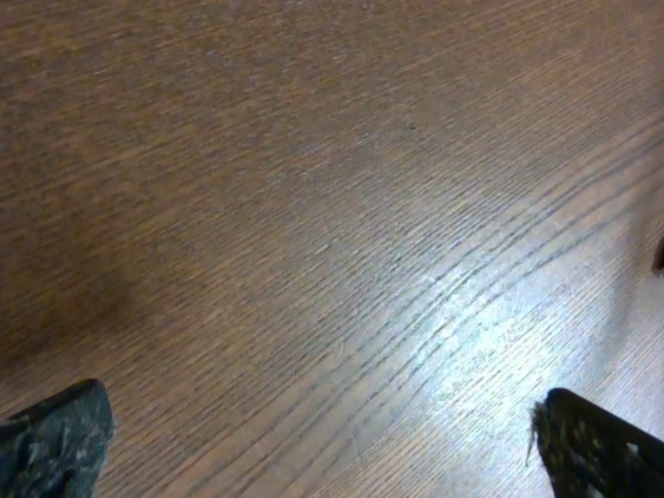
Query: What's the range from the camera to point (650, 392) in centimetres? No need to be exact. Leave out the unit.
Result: 23
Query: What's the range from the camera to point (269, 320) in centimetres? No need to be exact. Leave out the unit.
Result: 14
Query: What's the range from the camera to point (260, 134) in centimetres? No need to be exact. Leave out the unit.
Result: 13
